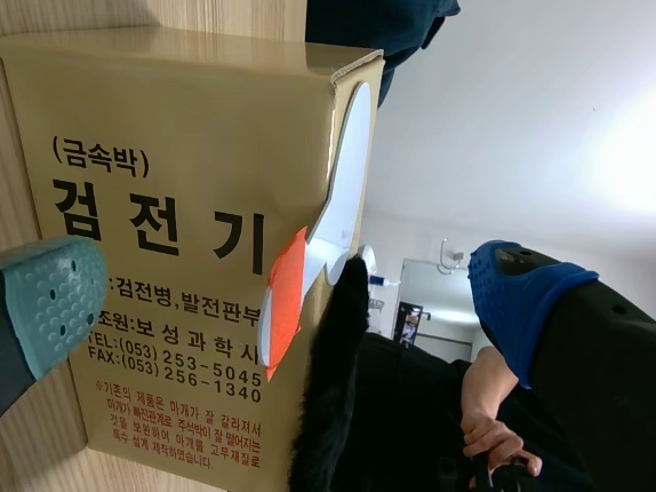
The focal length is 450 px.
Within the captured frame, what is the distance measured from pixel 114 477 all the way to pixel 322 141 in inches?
9.01

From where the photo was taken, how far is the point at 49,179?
0.468ft

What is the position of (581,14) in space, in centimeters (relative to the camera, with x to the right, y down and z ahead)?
(58.7, -53.7, 101.9)

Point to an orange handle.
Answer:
(285, 298)

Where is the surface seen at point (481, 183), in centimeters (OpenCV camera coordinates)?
(68.4, -27.7, 198.5)

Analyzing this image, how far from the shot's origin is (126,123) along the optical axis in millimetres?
127

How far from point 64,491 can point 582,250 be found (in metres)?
2.719

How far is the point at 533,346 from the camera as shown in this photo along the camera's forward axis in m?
0.090

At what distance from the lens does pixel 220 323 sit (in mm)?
151

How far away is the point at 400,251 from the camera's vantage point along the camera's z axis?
2.730 m

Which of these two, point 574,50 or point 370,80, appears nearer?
point 370,80

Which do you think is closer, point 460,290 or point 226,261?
point 226,261

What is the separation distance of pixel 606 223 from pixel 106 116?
2354 millimetres

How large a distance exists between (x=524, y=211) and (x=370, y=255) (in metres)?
0.804

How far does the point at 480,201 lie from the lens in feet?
7.111

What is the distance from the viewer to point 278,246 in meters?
0.132

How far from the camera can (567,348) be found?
8.1 centimetres

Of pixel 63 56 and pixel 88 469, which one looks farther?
pixel 88 469
